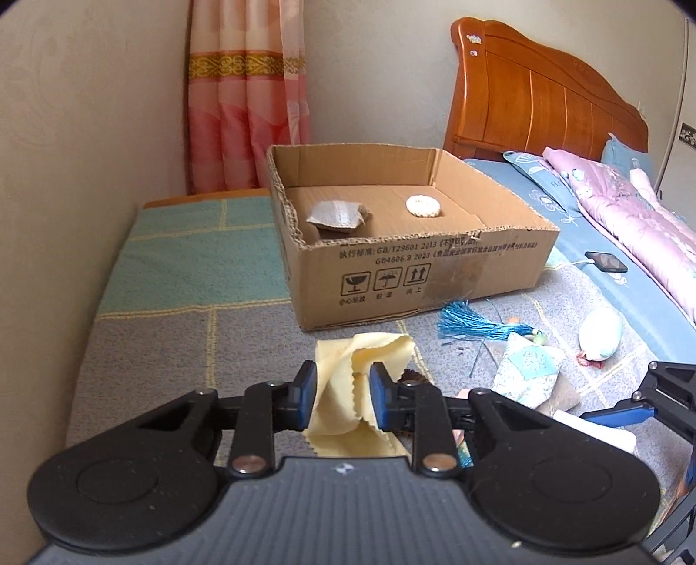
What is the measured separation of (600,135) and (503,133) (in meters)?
0.75

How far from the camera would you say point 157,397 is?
0.18 m

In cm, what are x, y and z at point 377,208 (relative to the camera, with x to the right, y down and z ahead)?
(3.8, -9.8, 37.2)

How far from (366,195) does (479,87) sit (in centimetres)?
95.7

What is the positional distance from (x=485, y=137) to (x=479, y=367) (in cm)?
114.3

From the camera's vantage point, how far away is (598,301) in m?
0.29

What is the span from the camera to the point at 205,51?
20.74 inches

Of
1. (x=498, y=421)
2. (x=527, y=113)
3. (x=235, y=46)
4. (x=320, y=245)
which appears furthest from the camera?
(x=527, y=113)

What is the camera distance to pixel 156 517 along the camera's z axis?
4.0 cm

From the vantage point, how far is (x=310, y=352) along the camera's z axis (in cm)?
22.3

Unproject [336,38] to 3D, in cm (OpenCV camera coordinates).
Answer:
(-2.9, -88.9, 87.8)

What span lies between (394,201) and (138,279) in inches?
12.03

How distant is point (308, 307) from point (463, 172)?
0.975ft

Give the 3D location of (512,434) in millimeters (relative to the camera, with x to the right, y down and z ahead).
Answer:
(41, 35, 66)

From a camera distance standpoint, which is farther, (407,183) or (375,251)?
(407,183)

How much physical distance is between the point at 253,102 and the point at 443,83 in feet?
2.75

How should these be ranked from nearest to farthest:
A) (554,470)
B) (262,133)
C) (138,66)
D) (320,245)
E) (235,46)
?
1. (554,470)
2. (320,245)
3. (138,66)
4. (235,46)
5. (262,133)

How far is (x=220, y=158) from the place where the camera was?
0.69 metres

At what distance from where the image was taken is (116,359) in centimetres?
19.2

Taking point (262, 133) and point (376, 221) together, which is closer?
point (376, 221)

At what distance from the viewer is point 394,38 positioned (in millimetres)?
912

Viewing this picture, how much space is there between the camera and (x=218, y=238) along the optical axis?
320 mm

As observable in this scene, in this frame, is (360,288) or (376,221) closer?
(360,288)
